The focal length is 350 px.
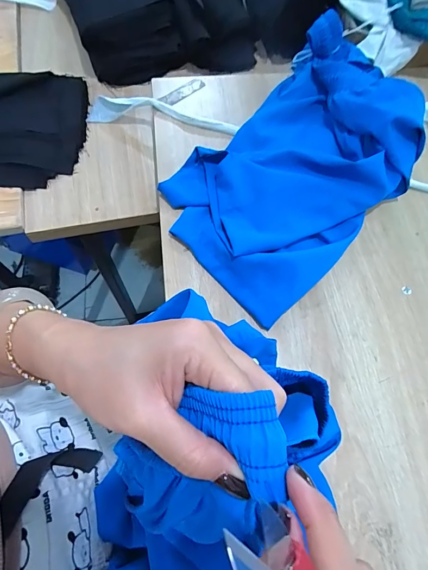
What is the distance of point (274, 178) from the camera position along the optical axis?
0.457 m

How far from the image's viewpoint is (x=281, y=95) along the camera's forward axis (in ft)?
1.783

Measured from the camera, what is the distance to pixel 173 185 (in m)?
0.477

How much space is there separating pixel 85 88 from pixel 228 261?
411mm

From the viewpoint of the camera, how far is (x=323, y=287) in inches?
17.13

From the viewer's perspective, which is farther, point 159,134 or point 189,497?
point 159,134

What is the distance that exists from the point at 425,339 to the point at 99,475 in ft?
1.283

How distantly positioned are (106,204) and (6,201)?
14.0 centimetres

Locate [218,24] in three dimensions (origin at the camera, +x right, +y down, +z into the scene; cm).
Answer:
(0.7, -44.1, 59.6)

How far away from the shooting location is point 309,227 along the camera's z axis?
1.445 feet

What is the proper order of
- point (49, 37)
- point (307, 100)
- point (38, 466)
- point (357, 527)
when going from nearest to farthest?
point (38, 466) < point (357, 527) < point (307, 100) < point (49, 37)

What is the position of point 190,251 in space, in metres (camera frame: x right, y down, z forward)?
(-0.030, -0.043, 0.447)

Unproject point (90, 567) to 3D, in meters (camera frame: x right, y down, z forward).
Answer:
(-0.107, 0.245, 0.300)

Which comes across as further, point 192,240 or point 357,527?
point 192,240

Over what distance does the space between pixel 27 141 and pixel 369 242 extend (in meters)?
0.512

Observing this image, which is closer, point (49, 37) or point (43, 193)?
point (43, 193)

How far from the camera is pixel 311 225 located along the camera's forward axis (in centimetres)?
44.1

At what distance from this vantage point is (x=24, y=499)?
282 millimetres

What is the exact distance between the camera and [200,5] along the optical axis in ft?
2.001

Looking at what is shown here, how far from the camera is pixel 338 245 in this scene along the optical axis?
0.427 m

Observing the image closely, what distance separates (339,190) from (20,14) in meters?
0.720

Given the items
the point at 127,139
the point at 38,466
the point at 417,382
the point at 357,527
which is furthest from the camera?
the point at 127,139
